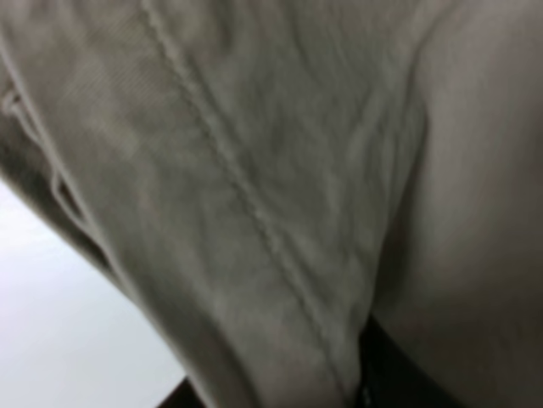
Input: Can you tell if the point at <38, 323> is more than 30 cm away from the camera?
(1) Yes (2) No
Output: 2
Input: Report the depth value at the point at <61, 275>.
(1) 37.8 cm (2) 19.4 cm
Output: 2
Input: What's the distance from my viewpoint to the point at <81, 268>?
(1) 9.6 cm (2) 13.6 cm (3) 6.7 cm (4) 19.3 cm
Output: 4
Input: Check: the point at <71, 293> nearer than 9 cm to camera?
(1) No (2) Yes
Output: 1
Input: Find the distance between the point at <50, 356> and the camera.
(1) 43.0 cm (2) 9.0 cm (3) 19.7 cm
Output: 3
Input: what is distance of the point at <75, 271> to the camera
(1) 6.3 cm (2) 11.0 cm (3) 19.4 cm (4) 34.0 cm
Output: 3
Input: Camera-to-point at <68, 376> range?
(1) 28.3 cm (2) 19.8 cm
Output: 2
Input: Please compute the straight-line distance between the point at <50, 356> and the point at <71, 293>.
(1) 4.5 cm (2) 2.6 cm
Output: 2
